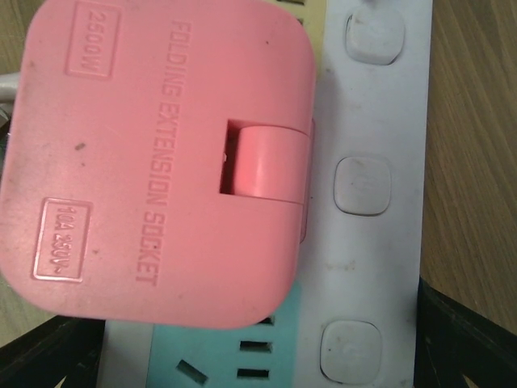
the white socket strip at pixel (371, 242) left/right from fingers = Right by 2.8 centimetres
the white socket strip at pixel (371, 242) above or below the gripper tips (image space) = Above
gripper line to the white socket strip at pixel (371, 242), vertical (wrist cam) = Up by 2.6 centimetres
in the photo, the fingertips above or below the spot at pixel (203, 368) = Above
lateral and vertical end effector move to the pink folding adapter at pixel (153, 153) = Left by 2.0 centimetres, then up by 5.3 centimetres
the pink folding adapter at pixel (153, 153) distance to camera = 5.7 centimetres
